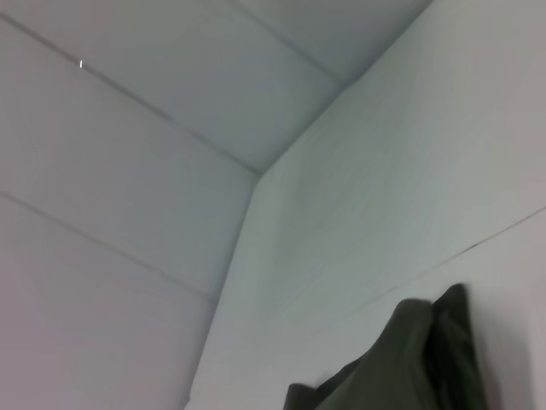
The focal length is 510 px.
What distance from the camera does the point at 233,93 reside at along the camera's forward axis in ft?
3.899

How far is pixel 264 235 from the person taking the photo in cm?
110.1

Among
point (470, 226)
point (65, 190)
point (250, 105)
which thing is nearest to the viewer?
point (470, 226)

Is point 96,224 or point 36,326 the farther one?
point 96,224

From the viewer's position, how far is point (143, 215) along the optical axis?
1.138 meters

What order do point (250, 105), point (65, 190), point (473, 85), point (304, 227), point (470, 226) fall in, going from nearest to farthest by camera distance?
point (470, 226) → point (473, 85) → point (304, 227) → point (65, 190) → point (250, 105)

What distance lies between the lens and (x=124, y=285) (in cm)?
104.6

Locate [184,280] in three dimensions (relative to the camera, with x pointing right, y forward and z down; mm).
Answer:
(-203, 1122, 159)

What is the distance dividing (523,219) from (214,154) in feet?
3.120

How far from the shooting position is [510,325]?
16.26 inches

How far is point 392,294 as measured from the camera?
57.6 centimetres

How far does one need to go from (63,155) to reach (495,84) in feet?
2.820

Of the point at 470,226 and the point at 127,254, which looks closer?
the point at 470,226

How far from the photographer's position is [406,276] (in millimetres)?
571

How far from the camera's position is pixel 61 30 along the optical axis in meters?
1.150

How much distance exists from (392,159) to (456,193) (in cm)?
19.0

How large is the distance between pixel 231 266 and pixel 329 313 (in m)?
0.550

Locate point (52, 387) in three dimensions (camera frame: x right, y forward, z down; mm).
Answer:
(-388, 898, 310)

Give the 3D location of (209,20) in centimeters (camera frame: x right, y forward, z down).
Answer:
(-14.1, 106.3, -38.2)

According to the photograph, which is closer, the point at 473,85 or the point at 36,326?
the point at 473,85

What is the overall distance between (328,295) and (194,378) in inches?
17.56

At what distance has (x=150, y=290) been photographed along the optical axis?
1070mm

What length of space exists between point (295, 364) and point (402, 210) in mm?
245
